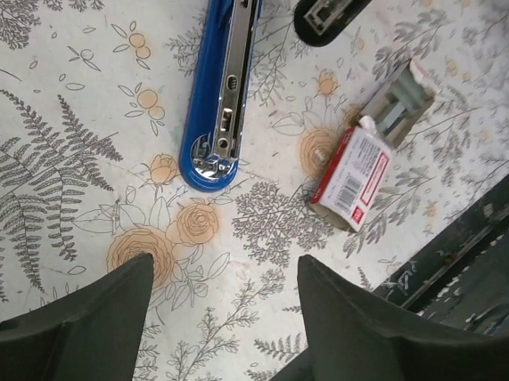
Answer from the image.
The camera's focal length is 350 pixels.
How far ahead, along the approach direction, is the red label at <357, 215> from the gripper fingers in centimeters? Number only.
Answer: 7.2
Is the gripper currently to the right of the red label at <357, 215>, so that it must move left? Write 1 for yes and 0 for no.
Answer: 0
